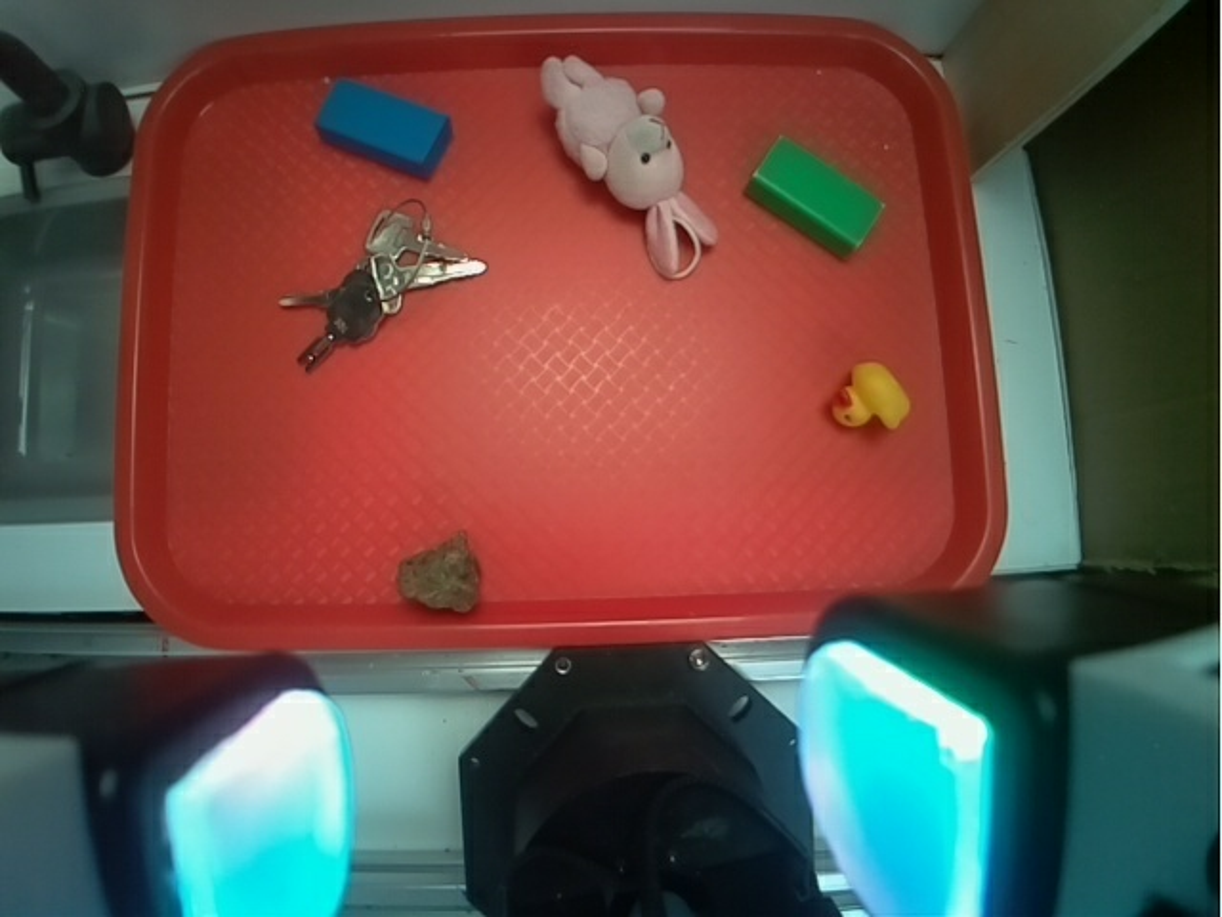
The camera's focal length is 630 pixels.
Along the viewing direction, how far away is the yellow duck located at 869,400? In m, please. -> Roughly 0.292 meters.
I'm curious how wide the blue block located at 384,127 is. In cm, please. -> Maybe 3.4 centimeters.
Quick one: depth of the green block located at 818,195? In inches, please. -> 11.8 inches.
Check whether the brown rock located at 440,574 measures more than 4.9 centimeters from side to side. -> no
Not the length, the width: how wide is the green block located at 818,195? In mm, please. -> 37 millimeters
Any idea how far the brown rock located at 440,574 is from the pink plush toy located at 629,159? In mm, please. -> Roughly 210 millimeters in a straight line.
